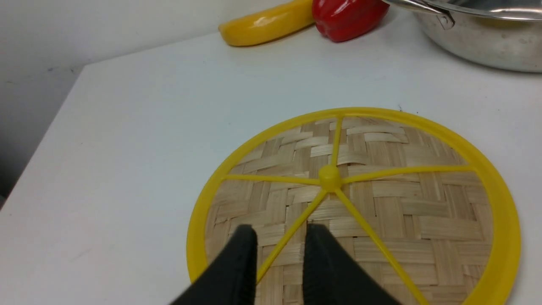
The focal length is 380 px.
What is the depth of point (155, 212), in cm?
32.7
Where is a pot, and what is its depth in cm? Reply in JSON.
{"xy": [488, 30], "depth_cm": 30.2}
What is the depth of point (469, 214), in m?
0.236
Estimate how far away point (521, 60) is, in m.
0.313
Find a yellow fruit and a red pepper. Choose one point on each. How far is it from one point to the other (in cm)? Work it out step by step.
Yellow fruit: pixel (262, 26), depth ~ 47.0 cm
Red pepper: pixel (347, 18), depth ~ 41.9 cm
Gap across the image ~ 9.4 cm
Depth gap = 47.0 - 41.9 = 5.1 cm
Distance = sqrt(gap across the image**2 + depth gap**2) = sqrt(9.4**2 + 5.1**2) = 10.7 cm
